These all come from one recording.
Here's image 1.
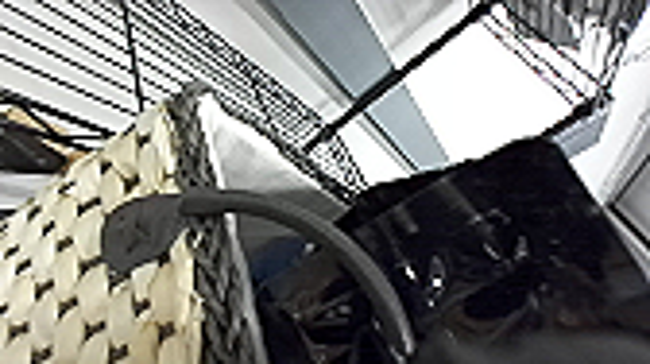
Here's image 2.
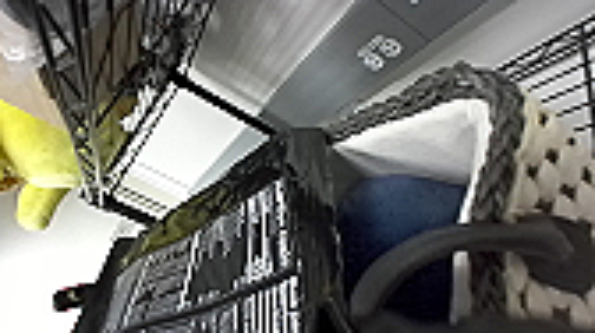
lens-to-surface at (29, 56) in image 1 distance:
442mm
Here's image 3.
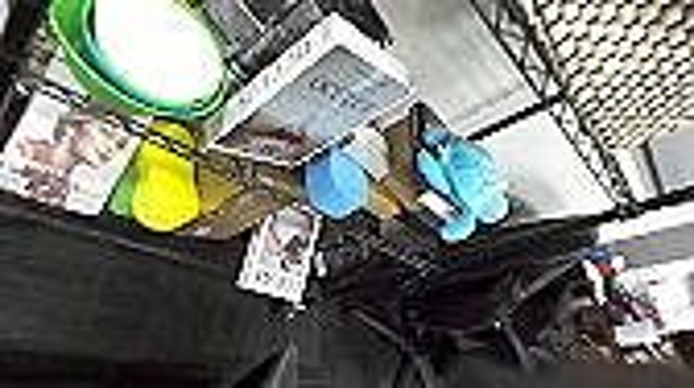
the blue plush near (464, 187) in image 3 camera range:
680mm
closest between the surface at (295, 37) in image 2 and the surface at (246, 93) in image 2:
the surface at (295, 37) in image 2
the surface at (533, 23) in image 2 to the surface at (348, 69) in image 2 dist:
276mm
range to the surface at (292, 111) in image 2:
734mm
